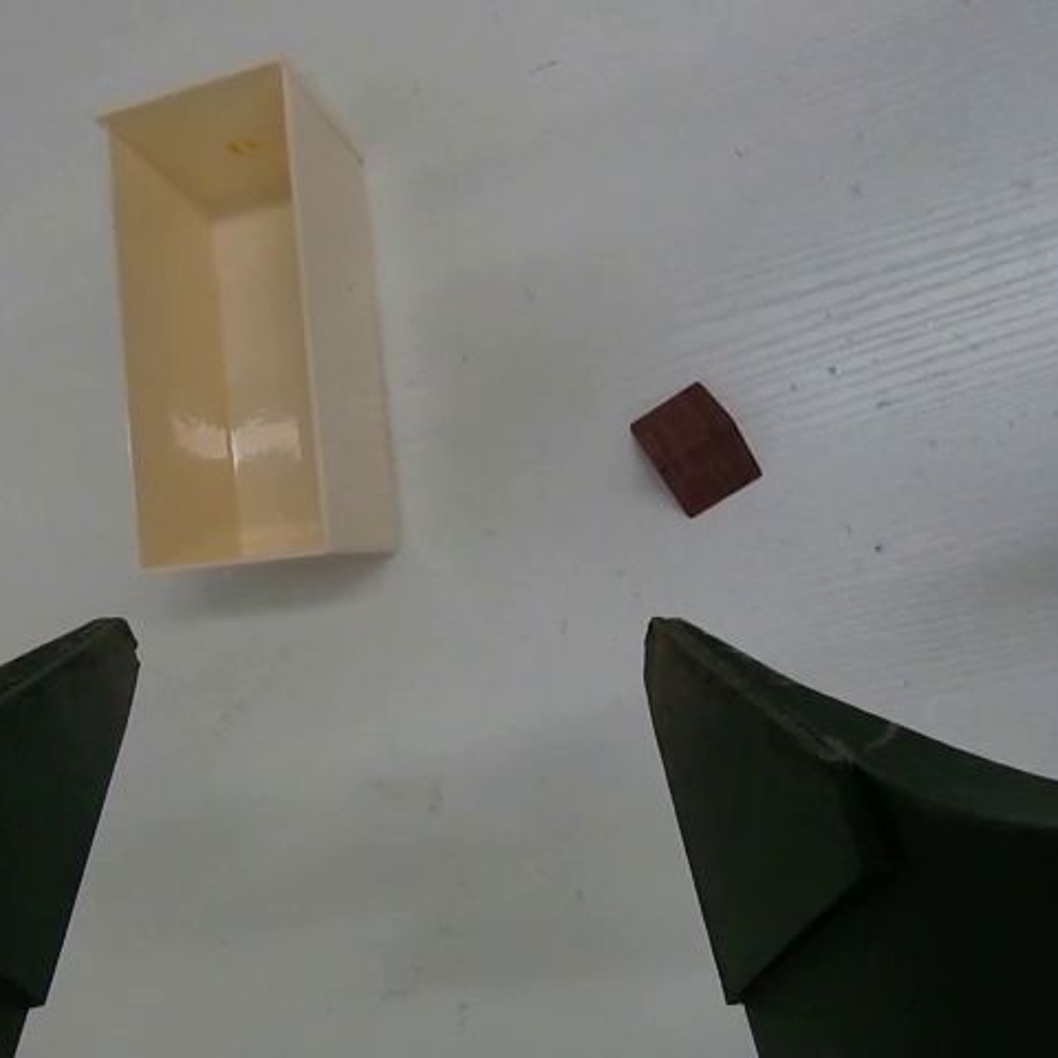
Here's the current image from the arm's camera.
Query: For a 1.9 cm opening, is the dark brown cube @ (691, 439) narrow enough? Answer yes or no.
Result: no
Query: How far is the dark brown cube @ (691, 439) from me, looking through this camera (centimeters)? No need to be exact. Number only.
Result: 29
